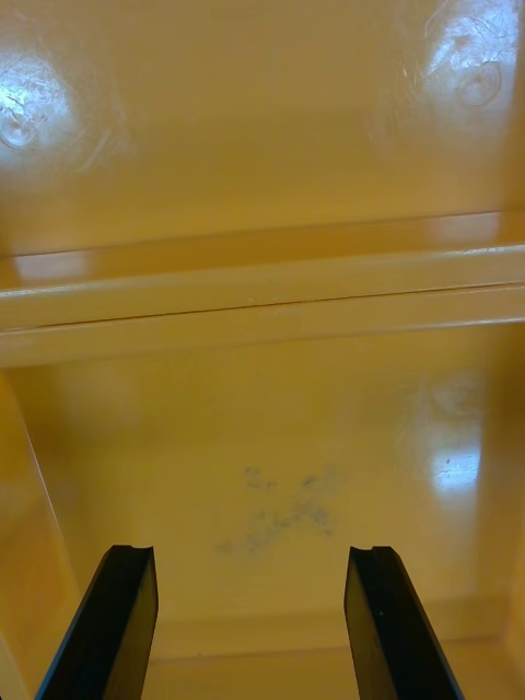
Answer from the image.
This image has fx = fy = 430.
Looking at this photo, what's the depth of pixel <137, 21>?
Around 17.7 cm
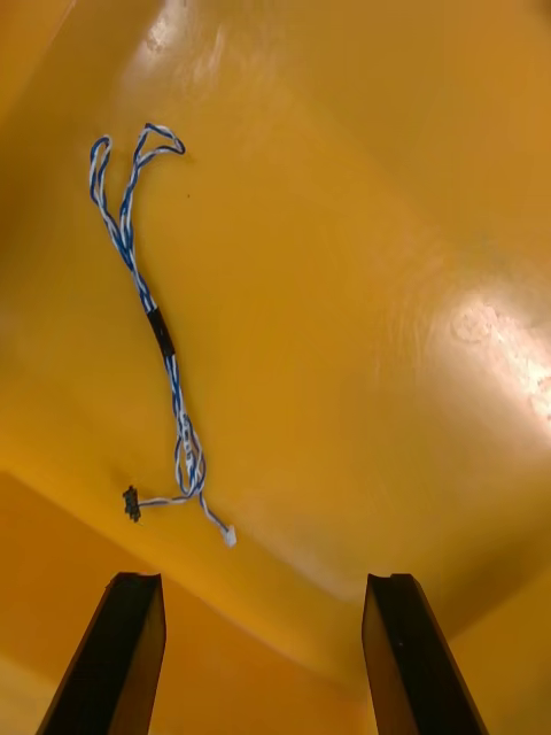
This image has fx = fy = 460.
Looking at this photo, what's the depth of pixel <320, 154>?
Around 15.8 cm
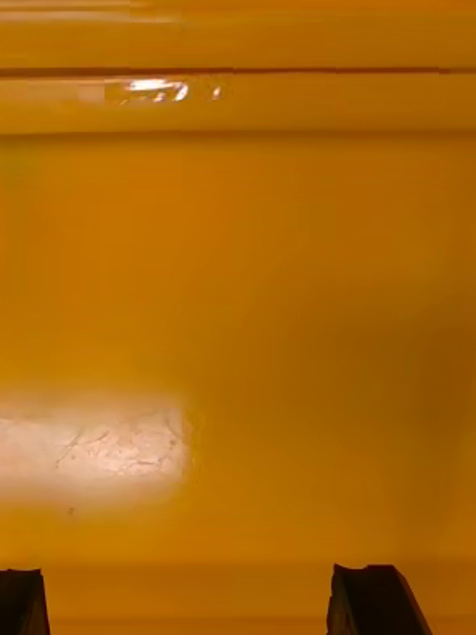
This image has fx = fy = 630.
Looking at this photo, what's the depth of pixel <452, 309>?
Around 27.4 cm
